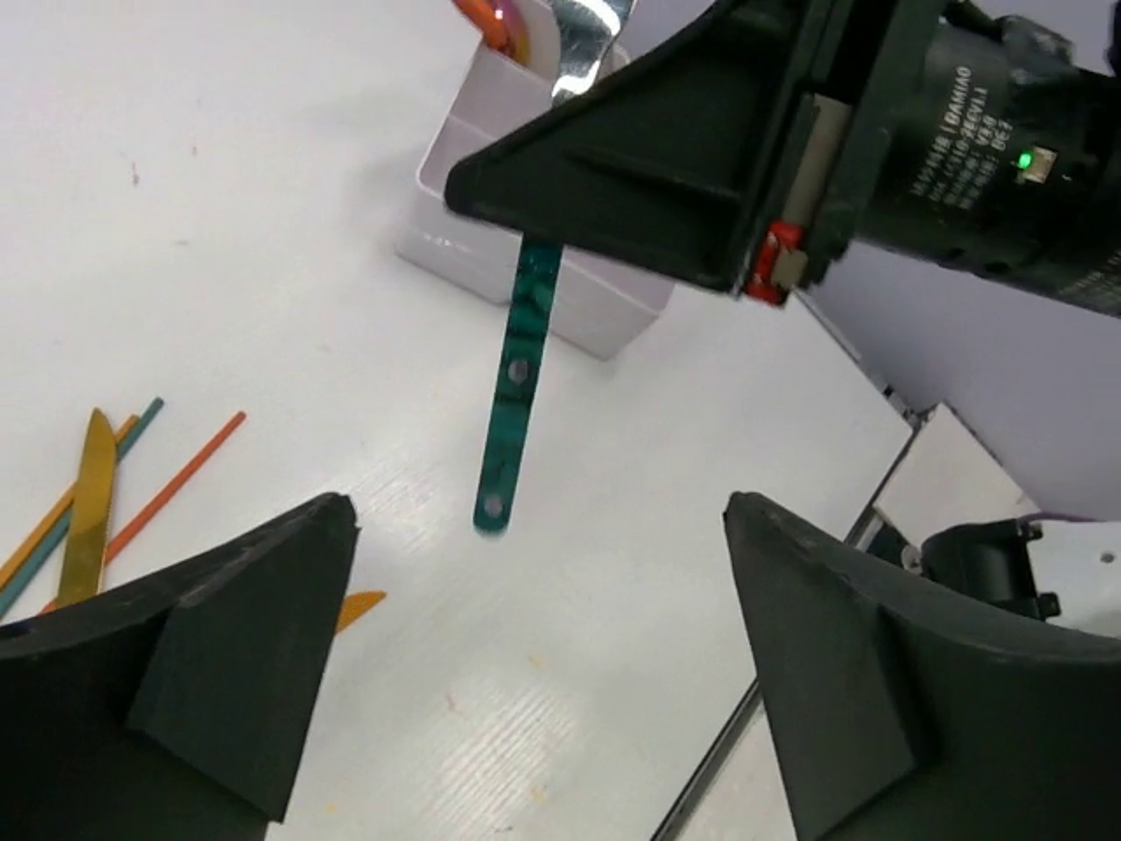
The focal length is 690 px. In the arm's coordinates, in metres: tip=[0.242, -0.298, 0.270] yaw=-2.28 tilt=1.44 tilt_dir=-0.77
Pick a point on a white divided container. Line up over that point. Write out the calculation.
White divided container: at (608, 302)
Spot straight below the gripper: (343, 695)
Error right in the image ≈ 0.129 m
Error up in the image ≈ 0.255 m
Image right, in the arm's axes = (cos(yaw), sin(yaw)) = (cos(-2.28), sin(-2.28)) = (-0.651, -0.759)
Image up, in the arm's axes = (-sin(yaw), cos(yaw)) = (0.759, -0.651)
Move = error right × image right + error up × image up = 0.129 × (-0.651, -0.759) + 0.255 × (0.759, -0.651) = (0.110, -0.264) m
Goal = tip + move = (0.242, -0.298) + (0.110, -0.264) = (0.352, -0.562) m
Length of the move = √(0.110² + (-0.264)²) = 0.286 m
Lined up already (within 0.02 m)? 0.286 ≥ 0.02, so no
